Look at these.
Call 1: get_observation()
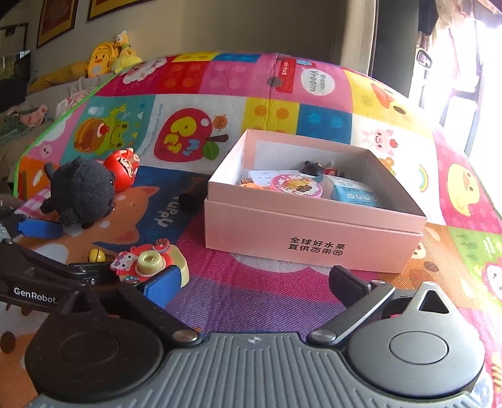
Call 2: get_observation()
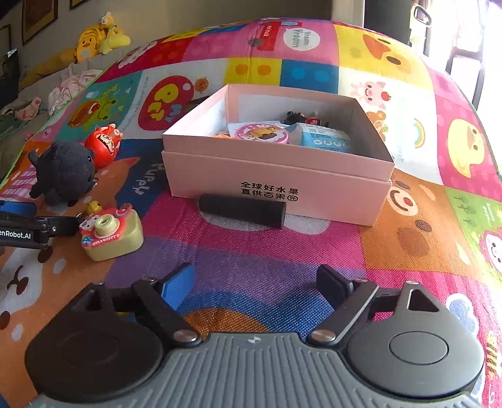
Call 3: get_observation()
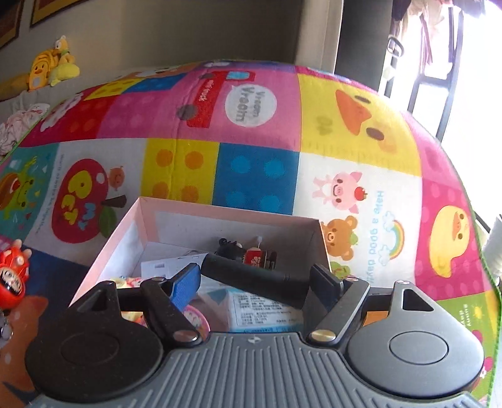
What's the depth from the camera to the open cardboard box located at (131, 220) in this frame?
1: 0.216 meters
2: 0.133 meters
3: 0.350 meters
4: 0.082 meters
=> 1
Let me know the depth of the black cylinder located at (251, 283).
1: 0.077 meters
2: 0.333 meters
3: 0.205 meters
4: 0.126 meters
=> 4
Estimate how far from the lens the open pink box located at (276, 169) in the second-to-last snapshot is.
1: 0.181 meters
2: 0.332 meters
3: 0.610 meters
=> 1
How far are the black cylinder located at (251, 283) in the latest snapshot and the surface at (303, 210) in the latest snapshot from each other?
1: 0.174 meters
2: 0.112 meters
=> 1
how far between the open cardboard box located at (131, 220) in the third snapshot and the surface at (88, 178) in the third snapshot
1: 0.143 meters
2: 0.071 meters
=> 1
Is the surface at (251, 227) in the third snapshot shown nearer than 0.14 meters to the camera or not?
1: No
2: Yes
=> 1
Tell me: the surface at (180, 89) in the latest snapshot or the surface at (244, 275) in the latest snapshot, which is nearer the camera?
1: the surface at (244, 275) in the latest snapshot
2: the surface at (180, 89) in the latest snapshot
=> 1
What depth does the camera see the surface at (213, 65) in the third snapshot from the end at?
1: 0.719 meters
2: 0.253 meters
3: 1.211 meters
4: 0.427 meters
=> 4
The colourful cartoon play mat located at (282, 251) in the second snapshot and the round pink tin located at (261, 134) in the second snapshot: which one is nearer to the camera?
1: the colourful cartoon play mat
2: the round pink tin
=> 1
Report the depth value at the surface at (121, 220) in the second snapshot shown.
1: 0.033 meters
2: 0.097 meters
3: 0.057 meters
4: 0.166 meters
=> 4
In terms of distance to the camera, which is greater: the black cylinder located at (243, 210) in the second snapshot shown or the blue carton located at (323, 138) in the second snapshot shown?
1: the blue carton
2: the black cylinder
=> 1
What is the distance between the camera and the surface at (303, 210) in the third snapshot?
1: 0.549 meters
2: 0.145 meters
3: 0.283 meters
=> 3
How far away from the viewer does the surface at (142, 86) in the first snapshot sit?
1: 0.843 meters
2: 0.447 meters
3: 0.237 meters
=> 2
